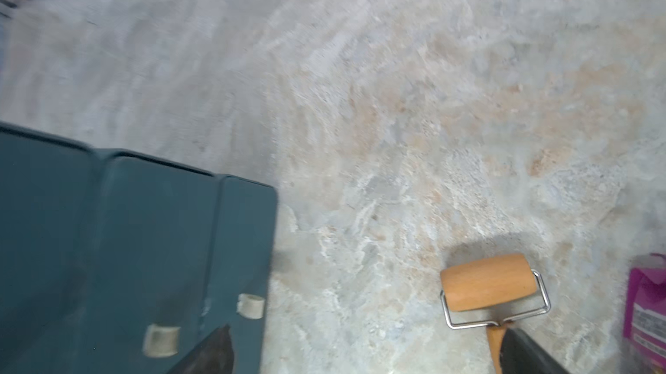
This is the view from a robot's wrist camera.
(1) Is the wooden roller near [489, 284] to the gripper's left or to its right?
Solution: right
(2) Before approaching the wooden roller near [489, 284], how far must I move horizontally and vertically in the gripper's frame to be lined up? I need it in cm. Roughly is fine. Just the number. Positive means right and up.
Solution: (8, -6)
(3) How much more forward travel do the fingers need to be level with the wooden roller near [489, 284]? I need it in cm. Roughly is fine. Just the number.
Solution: 9
